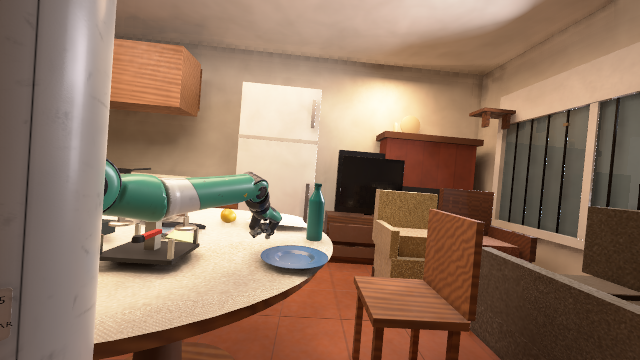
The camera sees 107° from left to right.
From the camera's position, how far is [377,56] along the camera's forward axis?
319.7 centimetres

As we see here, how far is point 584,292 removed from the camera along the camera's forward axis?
1.072 meters

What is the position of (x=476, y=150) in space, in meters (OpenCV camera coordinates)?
(2.053, -0.387, 3.131)

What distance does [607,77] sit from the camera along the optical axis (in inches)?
76.31

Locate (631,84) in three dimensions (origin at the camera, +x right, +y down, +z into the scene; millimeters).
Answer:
(2333, -715, 1788)

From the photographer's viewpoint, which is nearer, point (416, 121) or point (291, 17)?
point (291, 17)

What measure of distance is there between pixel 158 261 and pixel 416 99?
11.859 ft

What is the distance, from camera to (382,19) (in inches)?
96.76

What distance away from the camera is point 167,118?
3.261 m

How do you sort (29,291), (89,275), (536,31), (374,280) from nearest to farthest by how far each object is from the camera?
(29,291) → (89,275) → (374,280) → (536,31)

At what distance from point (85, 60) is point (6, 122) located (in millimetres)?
64

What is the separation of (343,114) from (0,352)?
135.38 inches

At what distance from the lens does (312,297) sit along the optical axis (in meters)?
2.043

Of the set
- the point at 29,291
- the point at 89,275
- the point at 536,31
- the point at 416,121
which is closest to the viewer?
the point at 29,291

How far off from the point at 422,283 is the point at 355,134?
2.373 m

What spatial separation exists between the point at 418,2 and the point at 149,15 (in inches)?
113.91

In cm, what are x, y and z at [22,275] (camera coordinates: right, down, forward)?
(-18.9, 6.1, 15.2)

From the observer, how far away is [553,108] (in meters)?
2.354

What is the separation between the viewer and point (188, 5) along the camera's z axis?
2.484 metres

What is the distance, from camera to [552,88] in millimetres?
2379

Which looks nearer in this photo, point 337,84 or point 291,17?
point 291,17

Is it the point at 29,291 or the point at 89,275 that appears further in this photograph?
the point at 89,275

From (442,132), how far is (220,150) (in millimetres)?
3171
